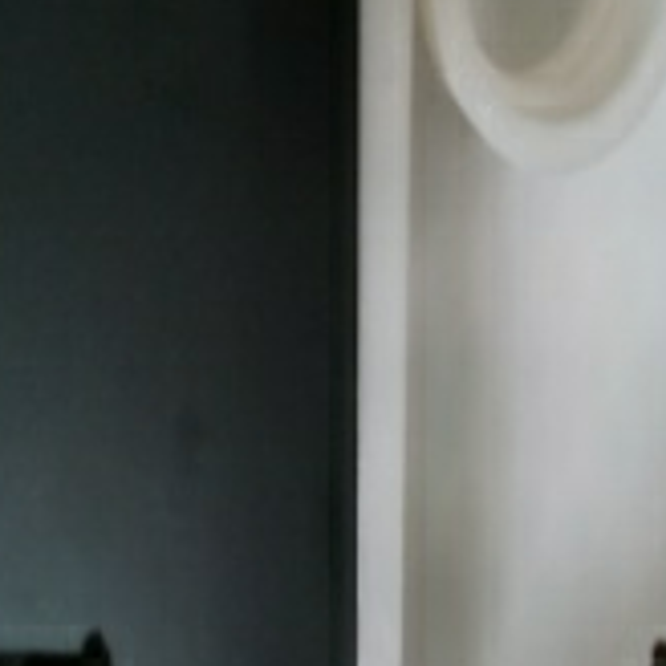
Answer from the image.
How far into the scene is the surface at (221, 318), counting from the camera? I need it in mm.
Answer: The surface at (221, 318) sits about 124 millimetres away.
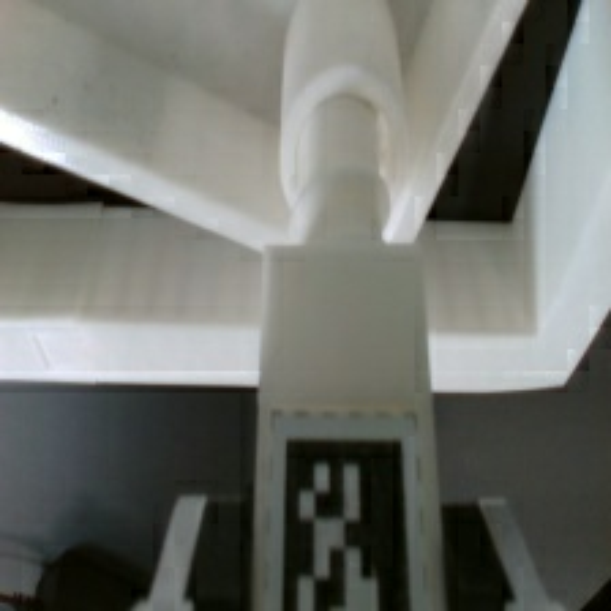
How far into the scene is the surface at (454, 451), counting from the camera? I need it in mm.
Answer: The surface at (454, 451) sits about 241 millimetres away.
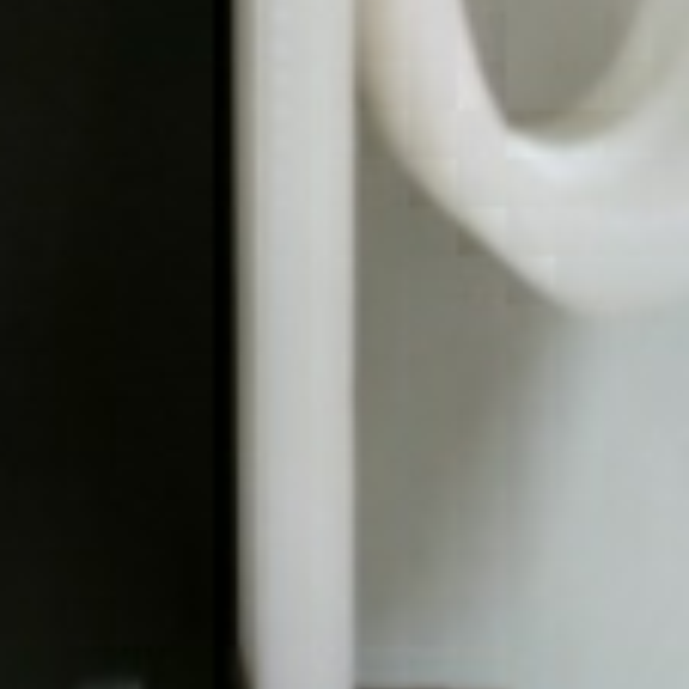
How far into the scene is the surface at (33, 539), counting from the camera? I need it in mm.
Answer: The surface at (33, 539) sits about 93 millimetres away.
